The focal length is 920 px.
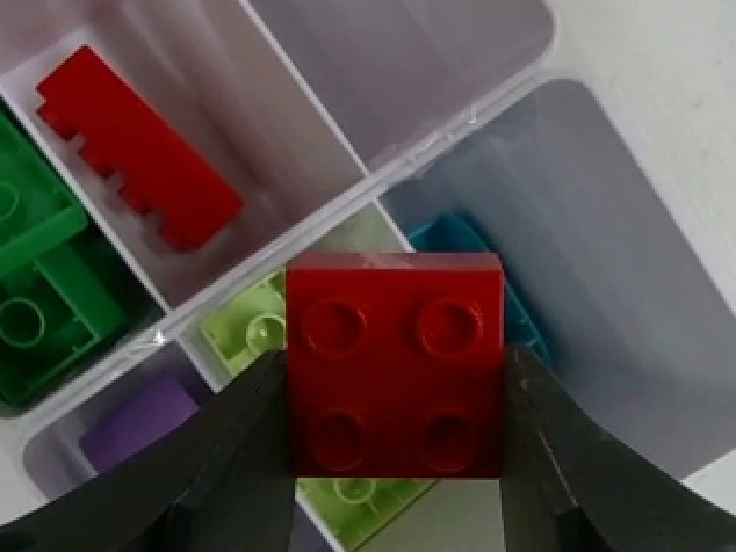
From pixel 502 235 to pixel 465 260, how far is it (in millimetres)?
136

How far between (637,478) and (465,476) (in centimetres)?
4.6

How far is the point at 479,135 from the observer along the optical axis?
0.240 meters

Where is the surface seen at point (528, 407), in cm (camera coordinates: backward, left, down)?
(-11.2, -2.0, 1.6)

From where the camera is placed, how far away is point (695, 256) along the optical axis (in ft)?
0.639

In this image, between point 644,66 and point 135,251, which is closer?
point 135,251

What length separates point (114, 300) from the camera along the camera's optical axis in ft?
0.799

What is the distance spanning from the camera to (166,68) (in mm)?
298

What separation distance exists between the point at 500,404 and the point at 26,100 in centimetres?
21.2

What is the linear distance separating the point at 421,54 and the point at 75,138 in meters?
0.103

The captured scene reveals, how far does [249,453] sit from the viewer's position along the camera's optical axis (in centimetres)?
10.7

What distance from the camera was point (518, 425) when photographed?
0.110 m

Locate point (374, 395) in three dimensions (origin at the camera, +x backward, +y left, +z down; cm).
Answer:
(-13.2, -0.1, 1.7)

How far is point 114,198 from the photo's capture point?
27.3 cm

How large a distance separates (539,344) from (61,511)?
0.690 ft

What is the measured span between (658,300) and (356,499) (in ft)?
0.388

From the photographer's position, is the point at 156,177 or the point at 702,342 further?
the point at 156,177

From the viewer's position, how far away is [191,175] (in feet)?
0.871

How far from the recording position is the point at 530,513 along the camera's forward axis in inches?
3.78

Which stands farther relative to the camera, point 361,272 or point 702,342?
point 702,342

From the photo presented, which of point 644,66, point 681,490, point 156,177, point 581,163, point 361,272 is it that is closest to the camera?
point 681,490

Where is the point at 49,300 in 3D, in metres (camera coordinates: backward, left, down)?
(-0.239, 0.081, 0.006)

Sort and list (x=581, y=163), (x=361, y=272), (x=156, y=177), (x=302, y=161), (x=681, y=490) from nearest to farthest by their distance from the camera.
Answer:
(x=681, y=490), (x=361, y=272), (x=581, y=163), (x=302, y=161), (x=156, y=177)
